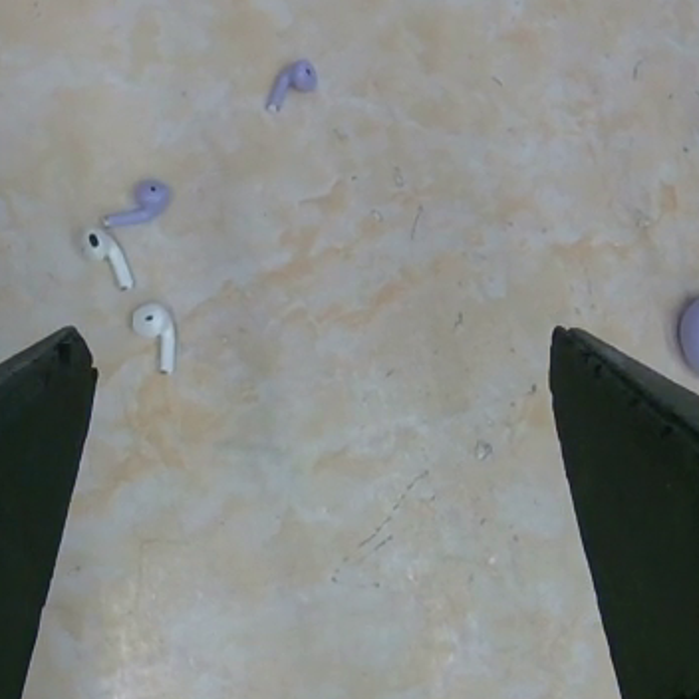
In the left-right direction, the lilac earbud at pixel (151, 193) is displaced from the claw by 8 cm left.
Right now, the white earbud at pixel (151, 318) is 22 cm from the gripper tips.
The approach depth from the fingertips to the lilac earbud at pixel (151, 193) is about 17 cm.
